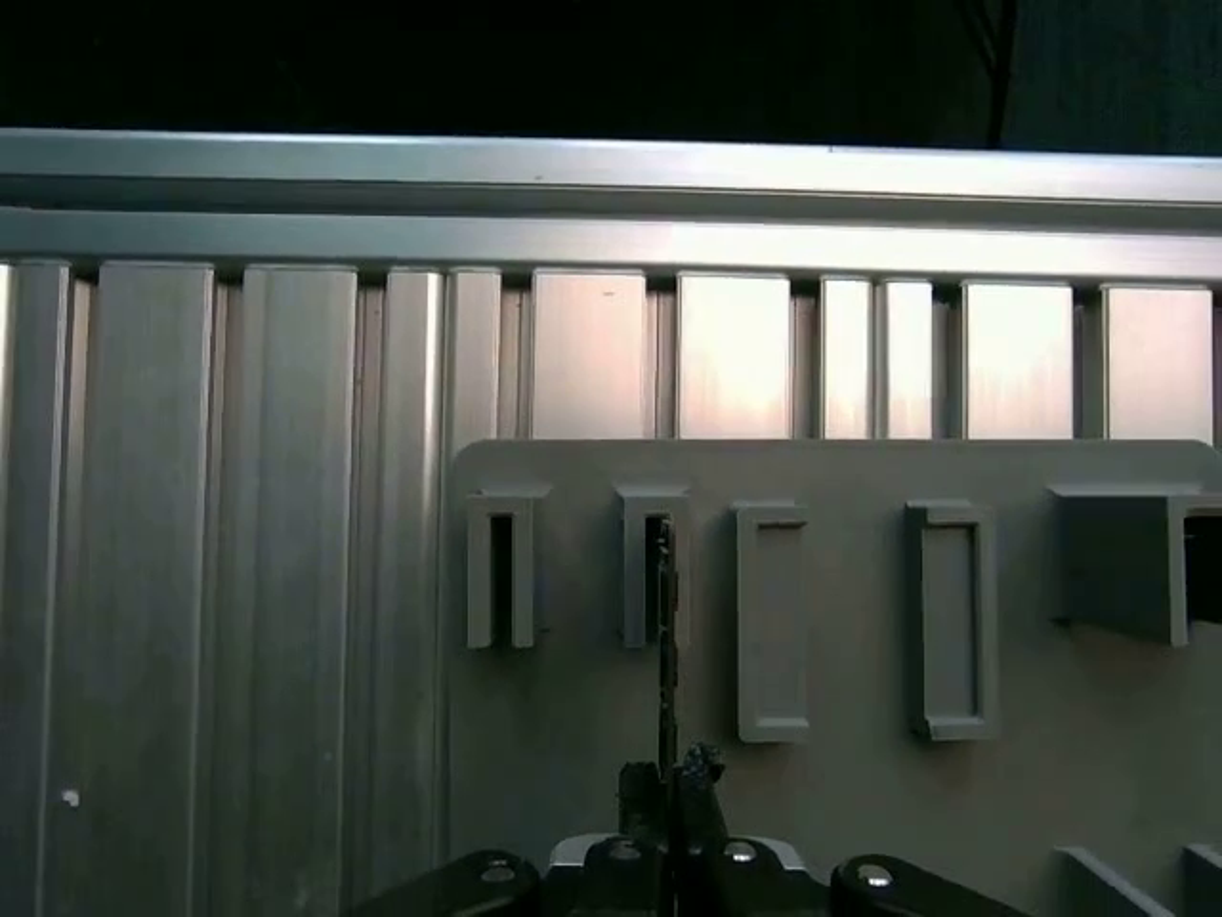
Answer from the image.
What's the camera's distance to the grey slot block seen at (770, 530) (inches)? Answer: Approx. 7.5 in
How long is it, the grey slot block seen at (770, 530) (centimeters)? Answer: Approx. 5.9 cm
